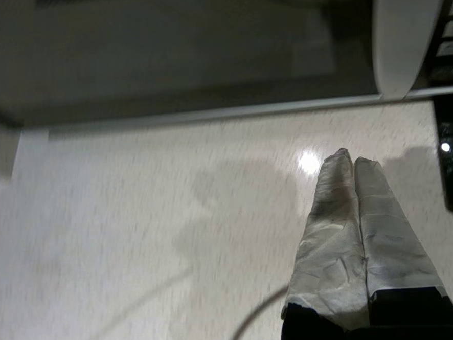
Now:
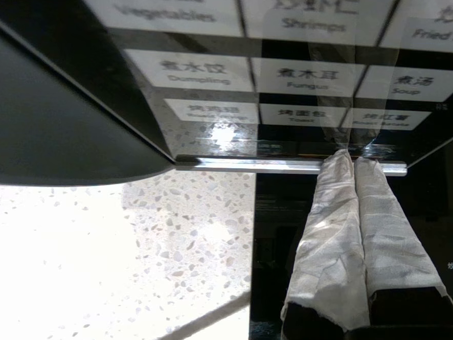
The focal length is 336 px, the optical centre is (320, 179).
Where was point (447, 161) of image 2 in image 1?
out of view
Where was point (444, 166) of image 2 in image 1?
out of view
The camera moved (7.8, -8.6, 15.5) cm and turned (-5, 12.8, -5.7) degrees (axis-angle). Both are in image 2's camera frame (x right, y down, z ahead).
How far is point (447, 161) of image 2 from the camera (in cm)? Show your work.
Match in image 1: out of view, so can't triangulate
Depth by eye ≈ 19.2 cm
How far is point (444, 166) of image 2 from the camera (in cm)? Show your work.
Match in image 1: out of view, so can't triangulate
Depth by eye ≈ 19.1 cm
